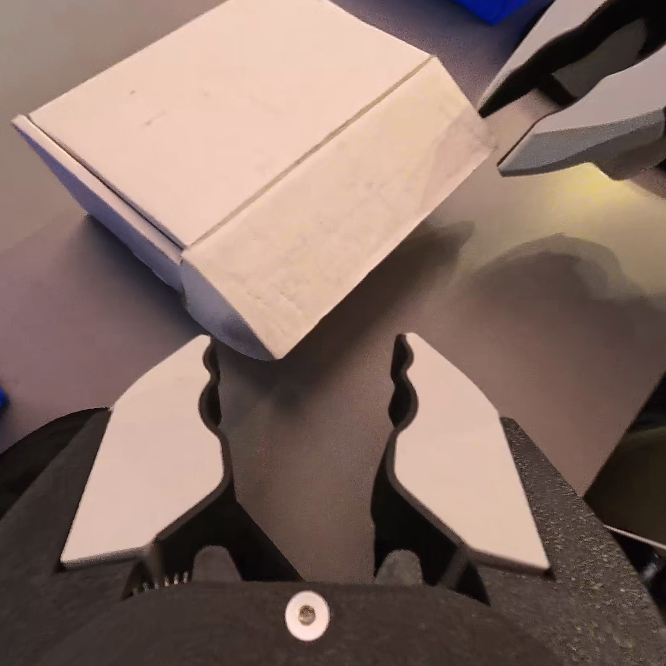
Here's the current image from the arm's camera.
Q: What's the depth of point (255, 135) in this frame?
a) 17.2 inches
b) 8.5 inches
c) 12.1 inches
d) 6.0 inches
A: d)
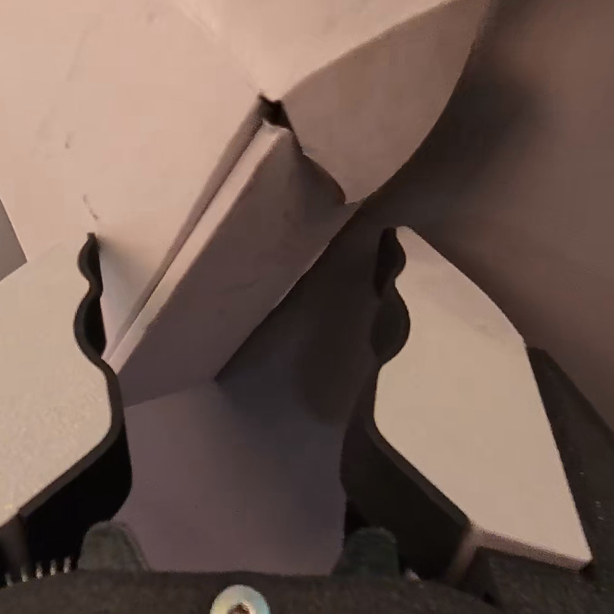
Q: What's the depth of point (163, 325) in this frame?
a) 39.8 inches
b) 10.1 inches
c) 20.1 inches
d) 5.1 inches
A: d)
